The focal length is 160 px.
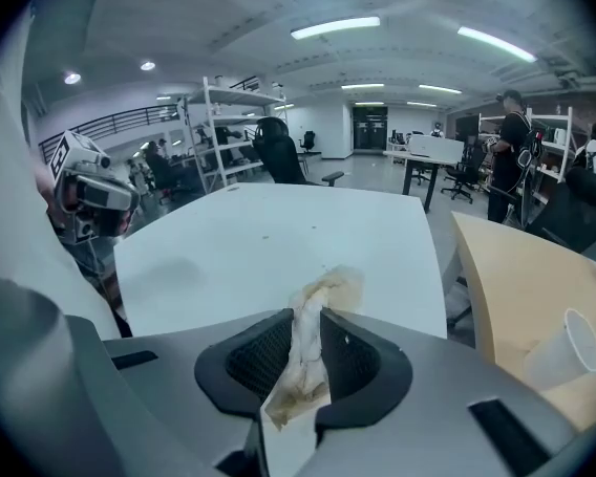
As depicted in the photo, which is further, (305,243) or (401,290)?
(305,243)

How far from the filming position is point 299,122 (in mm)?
5287

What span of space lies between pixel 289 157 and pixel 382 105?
6142mm

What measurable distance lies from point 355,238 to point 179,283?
0.997 ft

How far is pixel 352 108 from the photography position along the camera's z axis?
477.5 centimetres

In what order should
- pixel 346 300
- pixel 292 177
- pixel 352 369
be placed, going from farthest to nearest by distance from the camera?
pixel 292 177 > pixel 346 300 > pixel 352 369

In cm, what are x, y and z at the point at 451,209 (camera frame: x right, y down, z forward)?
(235.5, -43.9, 181.7)

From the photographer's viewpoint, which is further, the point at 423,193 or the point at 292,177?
the point at 423,193

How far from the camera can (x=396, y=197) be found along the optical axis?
1.344 feet

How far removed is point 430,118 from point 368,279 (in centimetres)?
681.8

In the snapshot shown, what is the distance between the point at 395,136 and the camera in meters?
4.380

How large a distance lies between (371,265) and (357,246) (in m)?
0.047

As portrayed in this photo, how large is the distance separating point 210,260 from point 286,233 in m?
0.151

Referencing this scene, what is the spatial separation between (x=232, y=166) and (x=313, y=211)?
8.647 ft

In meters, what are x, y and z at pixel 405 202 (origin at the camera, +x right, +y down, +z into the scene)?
(0.291, -0.096, 0.374)

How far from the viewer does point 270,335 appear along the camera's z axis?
0.077 metres

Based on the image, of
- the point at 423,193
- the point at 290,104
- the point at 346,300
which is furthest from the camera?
the point at 290,104

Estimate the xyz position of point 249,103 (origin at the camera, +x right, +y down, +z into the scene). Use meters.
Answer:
(-0.985, -2.643, 2.477)

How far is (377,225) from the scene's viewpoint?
29.5cm

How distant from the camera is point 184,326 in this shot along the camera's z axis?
15.9 centimetres

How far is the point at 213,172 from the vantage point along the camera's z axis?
2236 mm

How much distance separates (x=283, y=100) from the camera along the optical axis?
2.733 m

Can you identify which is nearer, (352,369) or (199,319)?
(352,369)
